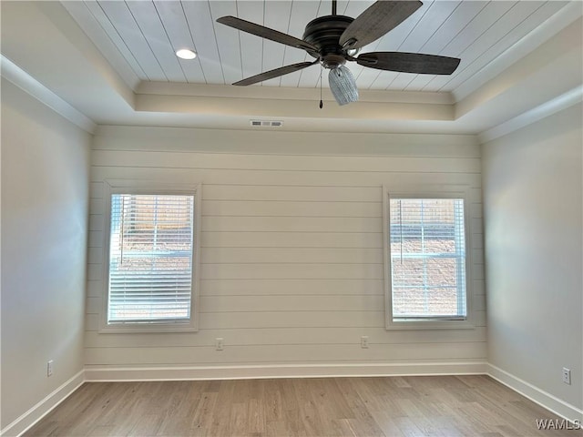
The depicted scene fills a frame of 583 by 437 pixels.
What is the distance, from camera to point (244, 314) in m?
3.94

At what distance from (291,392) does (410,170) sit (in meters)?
2.78

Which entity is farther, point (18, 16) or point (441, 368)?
point (441, 368)

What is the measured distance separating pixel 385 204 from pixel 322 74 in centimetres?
167

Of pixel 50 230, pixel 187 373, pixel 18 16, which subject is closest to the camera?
pixel 18 16

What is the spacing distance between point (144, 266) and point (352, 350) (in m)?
2.50

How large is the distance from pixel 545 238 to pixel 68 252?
178 inches

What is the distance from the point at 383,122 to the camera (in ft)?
12.5

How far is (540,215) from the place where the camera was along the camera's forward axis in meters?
3.36

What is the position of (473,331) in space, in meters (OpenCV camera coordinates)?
(2.11, 1.32, 4.12)

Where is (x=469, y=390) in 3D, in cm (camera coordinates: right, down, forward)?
(182, 175, 362)

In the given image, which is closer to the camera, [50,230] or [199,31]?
[199,31]

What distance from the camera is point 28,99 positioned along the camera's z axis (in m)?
2.81

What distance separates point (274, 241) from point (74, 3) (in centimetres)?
269

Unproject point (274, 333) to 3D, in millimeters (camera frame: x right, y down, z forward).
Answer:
(-188, 1283, 3949)

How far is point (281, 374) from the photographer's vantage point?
12.8ft

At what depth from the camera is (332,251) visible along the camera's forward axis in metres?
4.08

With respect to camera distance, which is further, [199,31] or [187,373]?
[187,373]

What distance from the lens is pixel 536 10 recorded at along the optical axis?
7.45ft

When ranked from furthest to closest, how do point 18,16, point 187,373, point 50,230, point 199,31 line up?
1. point 187,373
2. point 50,230
3. point 199,31
4. point 18,16

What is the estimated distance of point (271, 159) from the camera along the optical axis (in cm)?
409

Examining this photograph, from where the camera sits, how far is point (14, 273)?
2664 mm

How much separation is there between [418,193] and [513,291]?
4.66ft
